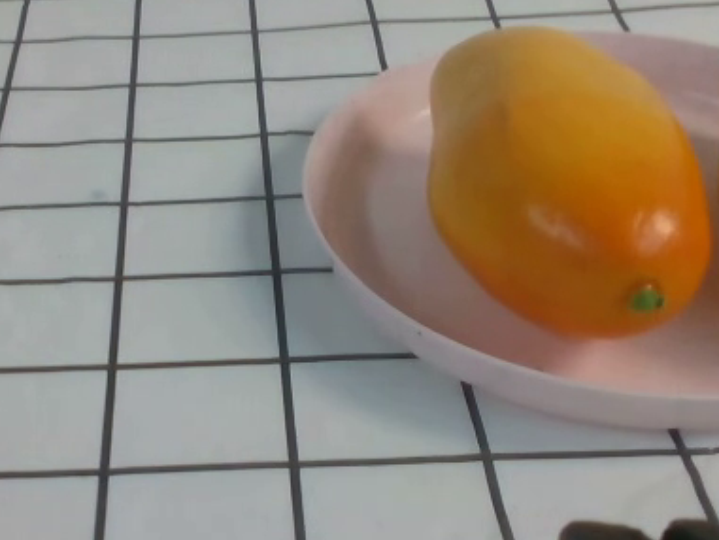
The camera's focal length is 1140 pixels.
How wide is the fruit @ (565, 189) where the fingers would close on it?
approximately 7.0cm
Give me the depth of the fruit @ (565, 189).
approximately 28.2cm
